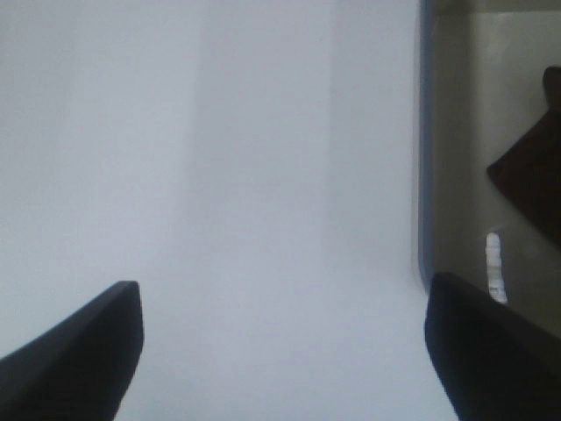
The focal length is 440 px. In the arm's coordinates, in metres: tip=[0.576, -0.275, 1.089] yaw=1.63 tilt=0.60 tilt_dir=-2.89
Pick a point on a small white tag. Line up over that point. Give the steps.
Small white tag: pixel (495, 263)
Where the gripper would land: (316, 299)
Offset right in the image ≈ 0.175 m
Offset up in the image ≈ 0.035 m
Image right, in the arm's axes = (cos(yaw), sin(yaw)) = (cos(1.63), sin(1.63)) = (-0.059, 0.998)
Image up, in the arm's axes = (-sin(yaw), cos(yaw)) = (-0.998, -0.059)
Move = offset right · image right + offset up · image up = 0.175 · (-0.059, 0.998) + 0.035 · (-0.998, -0.059) = (-0.045, 0.173) m
Target = tip + move = (0.576, -0.275) + (-0.045, 0.173) = (0.531, -0.102) m
Distance to move = √((-0.045)² + 0.173²) = 0.179 m
Lined up before the move (within 0.02 m)? 0.179 ≥ 0.02, so no
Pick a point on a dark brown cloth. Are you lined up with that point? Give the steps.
Dark brown cloth: pixel (530, 175)
Where the gripper would land: (316, 299)
Offset right in the image ≈ 0.216 m
Offset up in the image ≈ 0.121 m
Image right, in the arm's axes = (cos(yaw), sin(yaw)) = (cos(1.63), sin(1.63)) = (-0.059, 0.998)
Image up, in the arm's axes = (-sin(yaw), cos(yaw)) = (-0.998, -0.059)
Move = offset right · image right + offset up · image up = 0.216 · (-0.059, 0.998) + 0.121 · (-0.998, -0.059) = (-0.134, 0.208) m
Target = tip + move = (0.576, -0.275) + (-0.134, 0.208) = (0.442, -0.067) m
Distance to move = √((-0.134)² + 0.208²) = 0.247 m
Lined up (within 0.02 m)? 0.247 ≥ 0.02, so no
